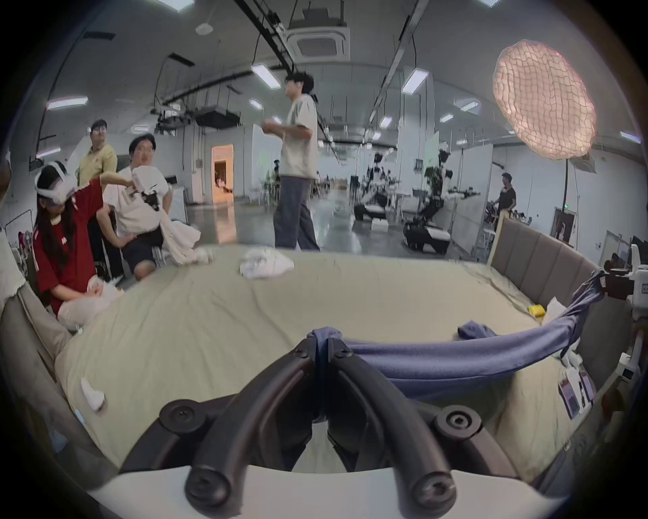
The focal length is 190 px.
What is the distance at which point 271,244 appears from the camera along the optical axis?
2478mm

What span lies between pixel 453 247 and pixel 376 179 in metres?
2.06

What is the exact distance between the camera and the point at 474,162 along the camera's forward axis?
2149 millimetres

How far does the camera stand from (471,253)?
7.757ft

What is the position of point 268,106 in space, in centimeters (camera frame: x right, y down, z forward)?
(-205.1, -565.8, 535.7)

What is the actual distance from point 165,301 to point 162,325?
0.464 ft

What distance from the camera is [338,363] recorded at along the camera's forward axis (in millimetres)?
80

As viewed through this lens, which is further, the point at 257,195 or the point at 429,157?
the point at 257,195

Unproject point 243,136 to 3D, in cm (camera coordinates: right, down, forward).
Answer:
(-293.5, -450.2, 557.7)

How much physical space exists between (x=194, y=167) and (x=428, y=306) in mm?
7800

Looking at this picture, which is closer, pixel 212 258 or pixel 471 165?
pixel 212 258

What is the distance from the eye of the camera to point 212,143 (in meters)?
5.50

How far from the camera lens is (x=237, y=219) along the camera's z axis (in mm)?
3928

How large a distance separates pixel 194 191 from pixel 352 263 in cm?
722.5

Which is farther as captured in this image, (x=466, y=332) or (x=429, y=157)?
(x=429, y=157)

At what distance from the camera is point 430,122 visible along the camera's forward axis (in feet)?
14.03

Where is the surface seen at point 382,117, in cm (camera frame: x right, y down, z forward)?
(205.5, -506.2, 534.4)

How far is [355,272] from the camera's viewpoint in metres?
0.83

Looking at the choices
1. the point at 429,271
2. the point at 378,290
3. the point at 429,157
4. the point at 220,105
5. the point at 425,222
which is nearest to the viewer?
the point at 378,290

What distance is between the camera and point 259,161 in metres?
6.10

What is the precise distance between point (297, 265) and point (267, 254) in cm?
14.9

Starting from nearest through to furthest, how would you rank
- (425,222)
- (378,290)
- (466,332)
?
(466,332)
(378,290)
(425,222)

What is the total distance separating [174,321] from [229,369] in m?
0.28
